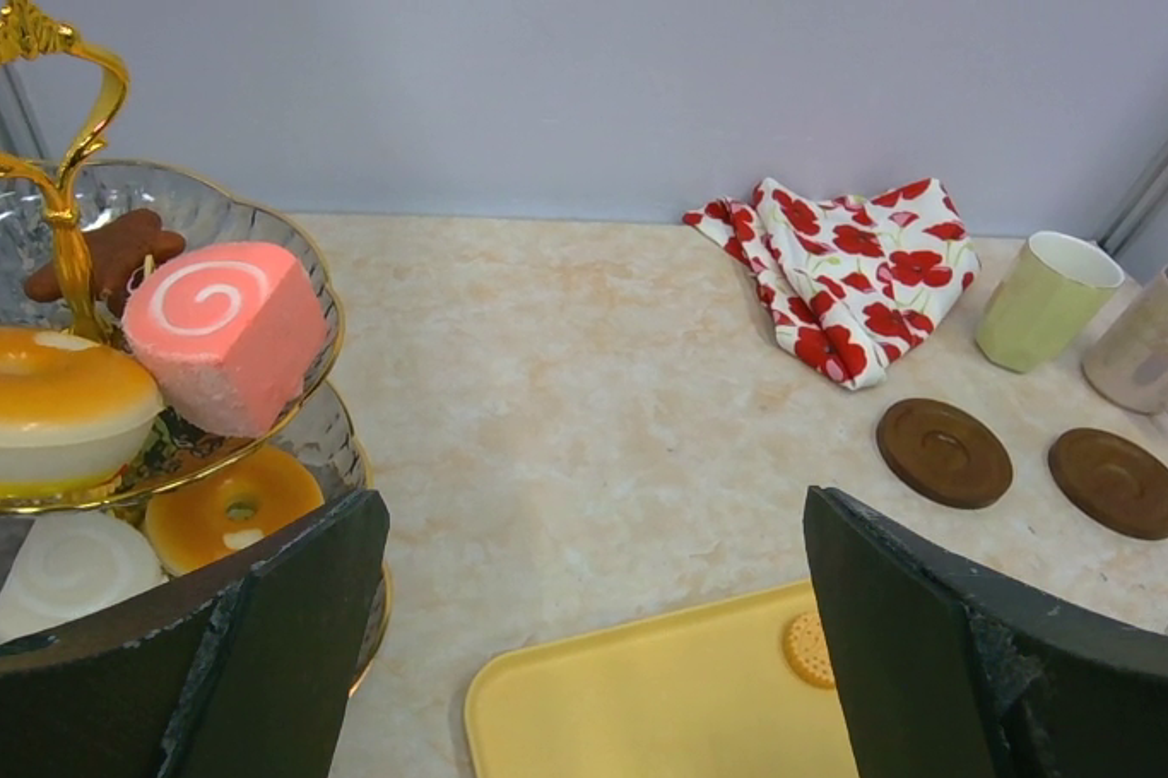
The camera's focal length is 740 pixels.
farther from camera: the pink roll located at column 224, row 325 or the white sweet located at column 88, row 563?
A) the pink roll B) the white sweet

B

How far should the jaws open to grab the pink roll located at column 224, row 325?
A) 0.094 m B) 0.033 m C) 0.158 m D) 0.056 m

D

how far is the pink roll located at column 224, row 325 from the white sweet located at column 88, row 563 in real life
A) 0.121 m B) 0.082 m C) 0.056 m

A

